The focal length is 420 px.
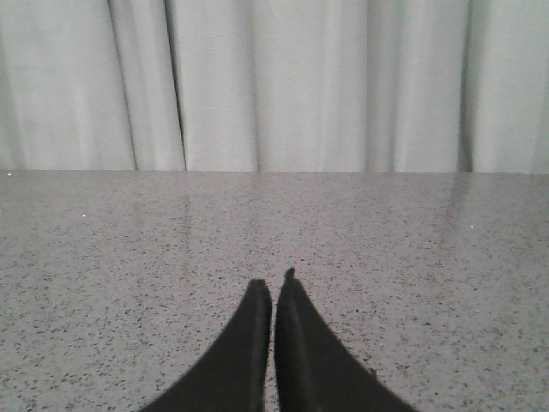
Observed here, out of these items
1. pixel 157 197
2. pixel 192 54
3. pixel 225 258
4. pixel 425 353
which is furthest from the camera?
pixel 192 54

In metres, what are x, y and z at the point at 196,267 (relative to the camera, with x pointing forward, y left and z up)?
(0.355, 0.066, -0.066)

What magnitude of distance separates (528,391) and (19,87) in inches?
26.31

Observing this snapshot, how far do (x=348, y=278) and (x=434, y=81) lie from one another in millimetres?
366

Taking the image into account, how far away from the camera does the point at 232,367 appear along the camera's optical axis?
72 millimetres

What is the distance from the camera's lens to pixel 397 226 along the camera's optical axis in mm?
433

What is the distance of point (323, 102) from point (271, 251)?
27.4 cm

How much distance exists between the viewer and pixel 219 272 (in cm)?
34.7

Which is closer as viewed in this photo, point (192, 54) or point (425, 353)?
point (425, 353)

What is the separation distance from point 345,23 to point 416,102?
0.147 metres

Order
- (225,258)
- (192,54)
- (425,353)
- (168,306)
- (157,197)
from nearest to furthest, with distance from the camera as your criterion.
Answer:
1. (425,353)
2. (168,306)
3. (225,258)
4. (157,197)
5. (192,54)

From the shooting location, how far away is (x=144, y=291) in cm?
32.2

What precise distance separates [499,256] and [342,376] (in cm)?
35.4

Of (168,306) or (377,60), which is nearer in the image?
(168,306)

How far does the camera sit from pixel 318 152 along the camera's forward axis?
621 millimetres

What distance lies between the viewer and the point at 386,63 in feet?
1.953

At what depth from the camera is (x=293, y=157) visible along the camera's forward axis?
0.641 m

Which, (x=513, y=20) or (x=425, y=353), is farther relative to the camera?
(x=513, y=20)

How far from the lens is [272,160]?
65.1cm

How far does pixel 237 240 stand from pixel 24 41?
0.432 meters

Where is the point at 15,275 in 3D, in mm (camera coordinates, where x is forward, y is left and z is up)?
(347, 211, -70)

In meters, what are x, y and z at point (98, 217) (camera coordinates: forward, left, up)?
(0.462, 0.192, -0.031)

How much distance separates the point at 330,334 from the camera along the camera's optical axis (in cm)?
8.5
